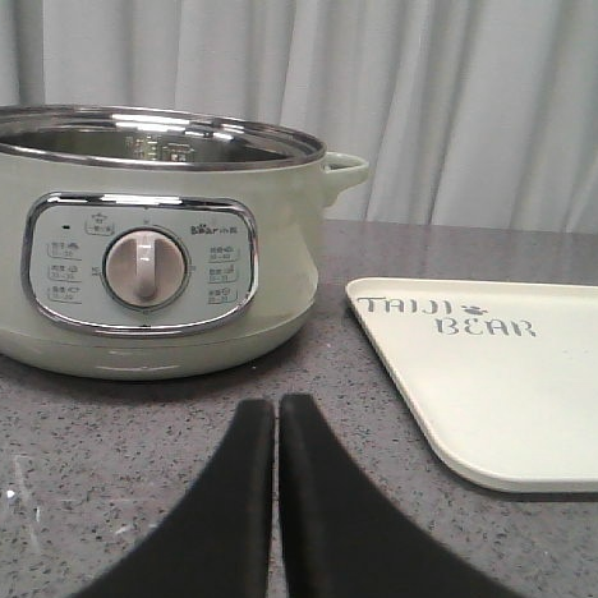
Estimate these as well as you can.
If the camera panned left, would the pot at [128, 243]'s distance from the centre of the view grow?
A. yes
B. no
B
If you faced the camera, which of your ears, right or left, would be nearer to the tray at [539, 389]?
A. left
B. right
A
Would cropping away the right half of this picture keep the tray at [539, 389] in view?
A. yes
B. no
B
